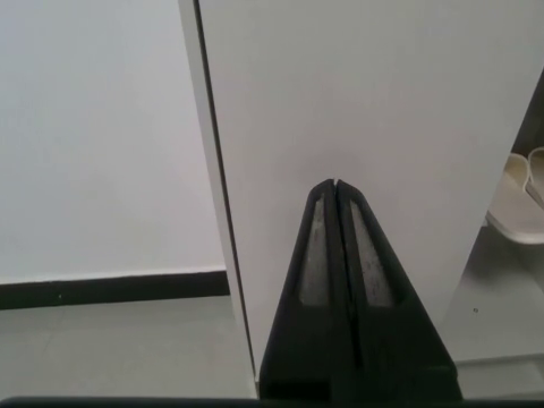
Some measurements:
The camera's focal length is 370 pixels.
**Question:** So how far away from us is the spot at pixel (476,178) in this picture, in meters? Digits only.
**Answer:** 0.258

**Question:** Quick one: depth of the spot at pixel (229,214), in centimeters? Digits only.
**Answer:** 26.4

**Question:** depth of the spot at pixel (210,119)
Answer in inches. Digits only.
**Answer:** 8.6

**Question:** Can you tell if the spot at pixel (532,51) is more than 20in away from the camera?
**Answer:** No.

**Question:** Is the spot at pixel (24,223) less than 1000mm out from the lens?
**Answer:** Yes.

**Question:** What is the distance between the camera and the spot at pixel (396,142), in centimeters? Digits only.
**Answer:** 23.7

